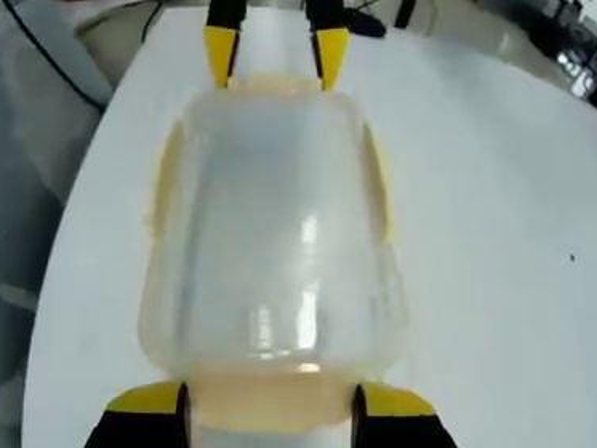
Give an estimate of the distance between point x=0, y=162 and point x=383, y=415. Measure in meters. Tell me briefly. The straight-line distance between point x=0, y=162 and point x=383, y=415 is 0.337 m.
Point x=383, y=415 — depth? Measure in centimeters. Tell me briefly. Relative to the camera, point x=383, y=415 sits at a depth of 8.4 cm.
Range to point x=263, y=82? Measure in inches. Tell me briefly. Along the camera's viewing axis, point x=263, y=82 is 8.5 in out.
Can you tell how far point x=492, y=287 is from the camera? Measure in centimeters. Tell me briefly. From where the picture was taken, point x=492, y=287 is about 29.2 cm away.
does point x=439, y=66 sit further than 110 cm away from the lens no
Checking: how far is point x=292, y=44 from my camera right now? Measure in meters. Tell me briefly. The distance between the lens and point x=292, y=44 is 0.465 m.
